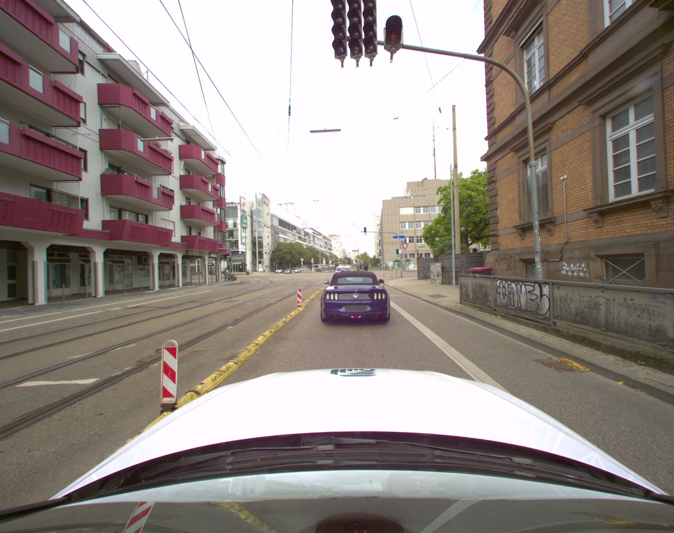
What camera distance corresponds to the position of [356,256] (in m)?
77.8

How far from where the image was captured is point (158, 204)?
20233mm

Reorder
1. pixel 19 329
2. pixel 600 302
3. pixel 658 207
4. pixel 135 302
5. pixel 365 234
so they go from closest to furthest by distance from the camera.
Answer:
1. pixel 600 302
2. pixel 658 207
3. pixel 19 329
4. pixel 135 302
5. pixel 365 234

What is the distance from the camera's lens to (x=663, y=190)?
5.37m

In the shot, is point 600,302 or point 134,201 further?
point 134,201

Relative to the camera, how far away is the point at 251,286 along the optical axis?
78.4 feet

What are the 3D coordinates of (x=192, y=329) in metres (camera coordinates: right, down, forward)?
(-3.58, 1.56, 7.05)

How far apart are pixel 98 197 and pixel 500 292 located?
21.9m

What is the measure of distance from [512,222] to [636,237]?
4757 millimetres

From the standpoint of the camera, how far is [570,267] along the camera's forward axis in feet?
25.1

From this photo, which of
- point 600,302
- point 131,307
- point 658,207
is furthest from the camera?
point 131,307

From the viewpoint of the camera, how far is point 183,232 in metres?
26.3

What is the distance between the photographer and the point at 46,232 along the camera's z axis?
44.2 ft

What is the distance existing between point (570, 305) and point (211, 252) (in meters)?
31.6

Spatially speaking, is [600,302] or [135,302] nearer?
[600,302]

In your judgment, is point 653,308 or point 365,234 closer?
point 653,308

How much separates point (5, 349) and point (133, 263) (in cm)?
2255

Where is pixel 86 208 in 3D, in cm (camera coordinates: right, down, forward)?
(-1453, -330, 1666)

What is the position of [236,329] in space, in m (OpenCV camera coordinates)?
(-2.47, 1.54, 6.98)

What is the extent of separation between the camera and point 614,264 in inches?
258

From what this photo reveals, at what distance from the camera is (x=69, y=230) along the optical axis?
14.2 meters

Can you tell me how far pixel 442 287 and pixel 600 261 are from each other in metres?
8.45

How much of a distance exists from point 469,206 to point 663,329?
2320cm
